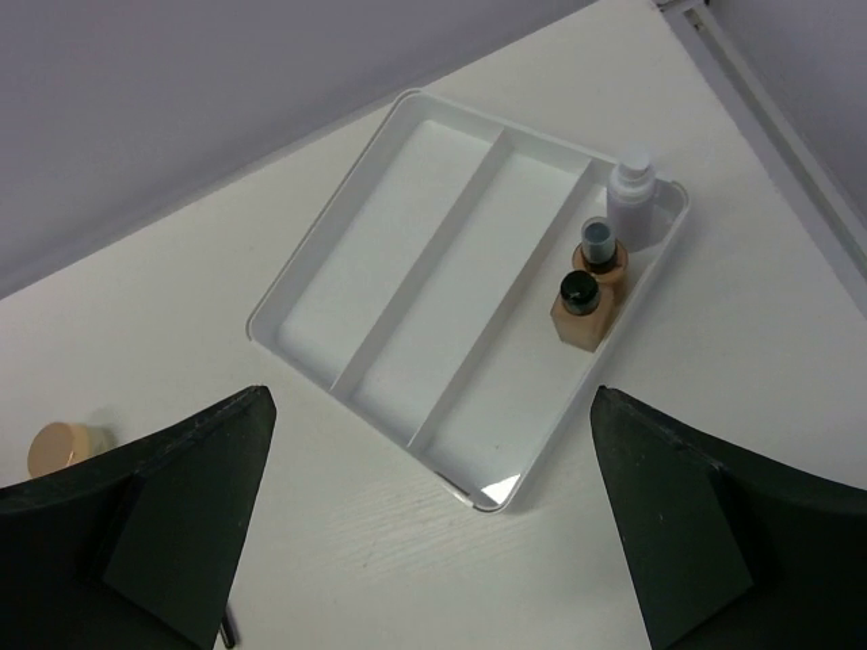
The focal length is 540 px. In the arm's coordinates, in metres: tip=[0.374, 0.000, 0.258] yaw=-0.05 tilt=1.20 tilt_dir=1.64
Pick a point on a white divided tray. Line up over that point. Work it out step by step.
White divided tray: at (411, 301)
Spot straight below the gripper: (542, 460)
Error right in the picture ≈ -0.103 m
Error up in the picture ≈ 0.134 m
Picture right, in the arm's axes = (cos(yaw), sin(yaw)) = (cos(-0.05), sin(-0.05)) = (0.999, -0.050)
Picture up, in the arm's axes = (-sin(yaw), cos(yaw)) = (0.050, 0.999)
Move = error right * picture right + error up * picture up = -0.103 * (0.999, -0.050) + 0.134 * (0.050, 0.999) = (-0.096, 0.139) m
Target = tip + move = (0.374, 0.000) + (-0.096, 0.139) = (0.278, 0.139) m
Length of the move = sqrt((-0.096)^2 + 0.139^2) = 0.169 m
Lined up before the move (within 0.02 m)? 0.169 >= 0.02, so no
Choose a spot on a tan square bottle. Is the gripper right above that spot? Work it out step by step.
Tan square bottle: at (583, 312)
Spot straight below the gripper: (542, 460)
Error right in the picture ≈ 0.038 m
Error up in the picture ≈ 0.083 m
Picture right, in the arm's axes = (cos(yaw), sin(yaw)) = (cos(-0.05), sin(-0.05)) = (0.999, -0.050)
Picture up, in the arm's axes = (-sin(yaw), cos(yaw)) = (0.050, 0.999)
Move = error right * picture right + error up * picture up = 0.038 * (0.999, -0.050) + 0.083 * (0.050, 0.999) = (0.042, 0.081) m
Target = tip + move = (0.374, 0.000) + (0.042, 0.081) = (0.416, 0.081) m
Length of the move = sqrt(0.042^2 + 0.081^2) = 0.091 m
Lined up (within 0.02 m)? 0.091 >= 0.02, so no
